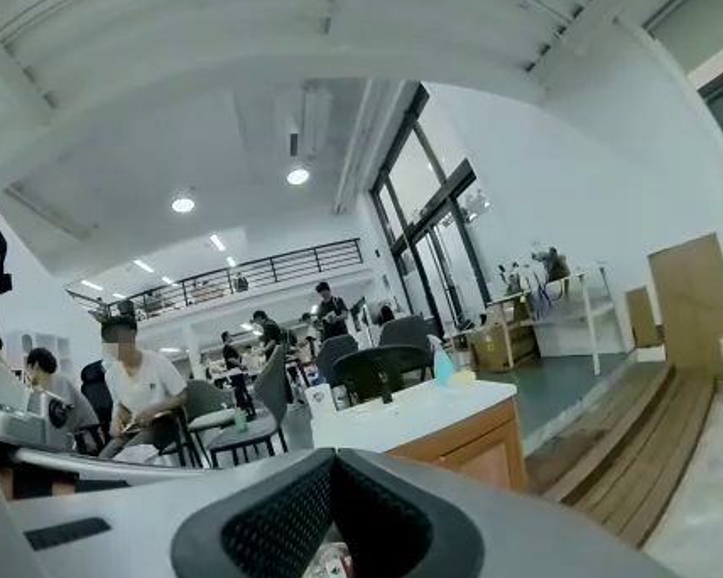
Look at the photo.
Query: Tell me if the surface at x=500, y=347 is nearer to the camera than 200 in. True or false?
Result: True.
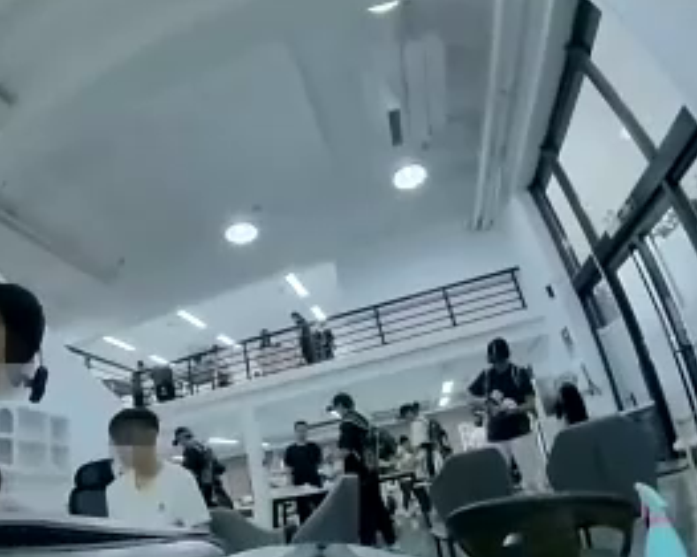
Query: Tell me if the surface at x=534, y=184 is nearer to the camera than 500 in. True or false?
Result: True.
